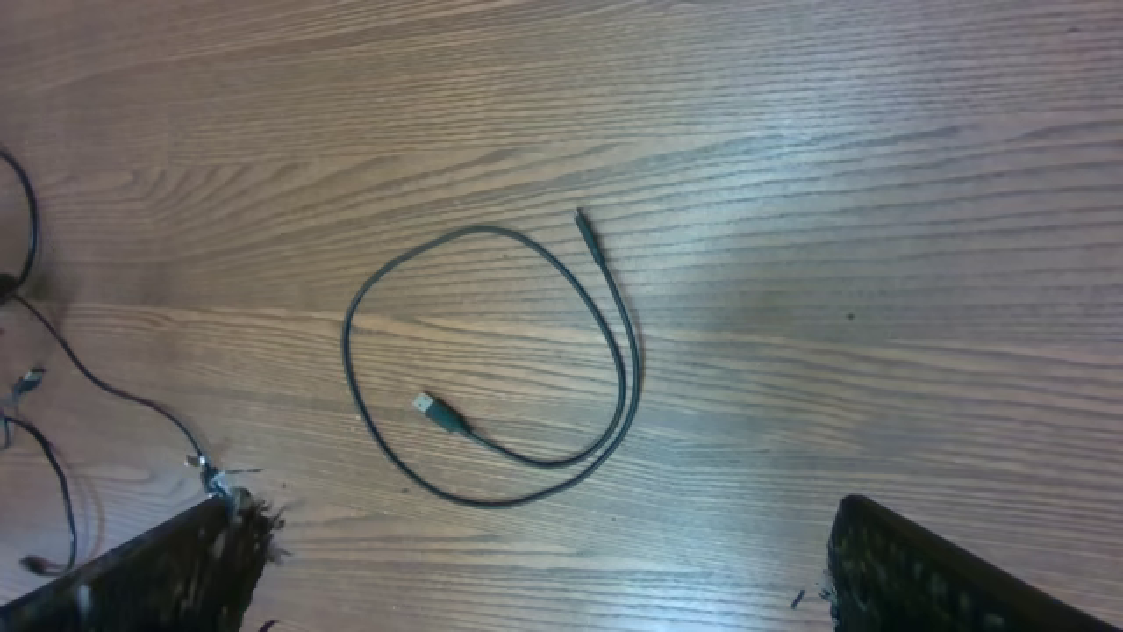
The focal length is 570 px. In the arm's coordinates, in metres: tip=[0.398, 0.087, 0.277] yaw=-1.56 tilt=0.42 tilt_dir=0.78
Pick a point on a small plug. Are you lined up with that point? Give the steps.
Small plug: at (439, 411)
Going straight down, the gripper lands at: (691, 315)
Offset right in the picture ≈ -0.180 m
Offset up in the picture ≈ -0.080 m
Picture right, in the arm's axes = (cos(yaw), sin(yaw)) = (cos(-1.56), sin(-1.56)) = (0.011, -1.000)
Picture up, in the arm's axes = (-sin(yaw), cos(yaw)) = (1.000, 0.011)
Move = offset right · picture right + offset up · picture up = -0.180 · (0.011, -1.000) + (-0.080) · (1.000, 0.011) = (-0.082, 0.179) m
Target = tip + move = (0.398, 0.087) + (-0.082, 0.179) = (0.316, 0.266) m
Length of the move = √((-0.082)² + 0.179²) = 0.197 m
Lined up (within 0.02 m)? 0.197 ≥ 0.02, so no
